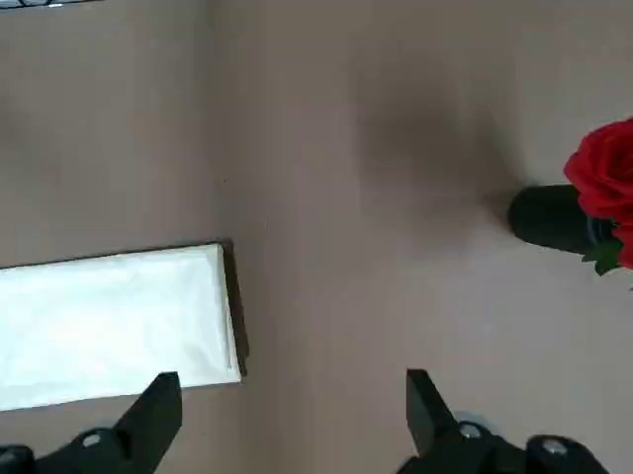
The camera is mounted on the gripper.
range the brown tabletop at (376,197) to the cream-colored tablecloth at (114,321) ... 0.49 m
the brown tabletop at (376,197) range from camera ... 0.62 m
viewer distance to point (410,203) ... 0.63 m
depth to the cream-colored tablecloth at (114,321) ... 0.64 m
